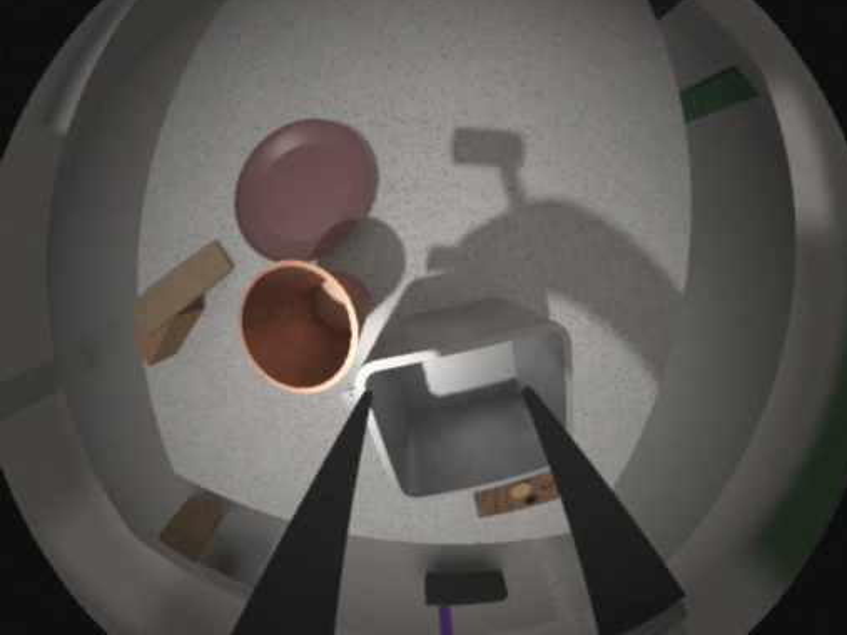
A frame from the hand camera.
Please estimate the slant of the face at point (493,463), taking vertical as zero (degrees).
0

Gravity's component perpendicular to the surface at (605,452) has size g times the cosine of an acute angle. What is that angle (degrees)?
0

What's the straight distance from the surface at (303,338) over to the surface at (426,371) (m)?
0.118

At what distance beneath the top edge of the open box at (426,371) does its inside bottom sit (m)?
0.109

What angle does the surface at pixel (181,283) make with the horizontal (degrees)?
41

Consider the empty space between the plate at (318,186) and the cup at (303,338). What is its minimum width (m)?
0.015

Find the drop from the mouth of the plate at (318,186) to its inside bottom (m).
0.014

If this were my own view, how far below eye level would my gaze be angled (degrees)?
79

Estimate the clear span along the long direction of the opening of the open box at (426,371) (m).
0.115

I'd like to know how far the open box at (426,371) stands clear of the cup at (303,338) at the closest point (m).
0.006

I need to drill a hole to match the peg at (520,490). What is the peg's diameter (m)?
0.022

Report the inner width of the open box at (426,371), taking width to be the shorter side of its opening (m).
0.100

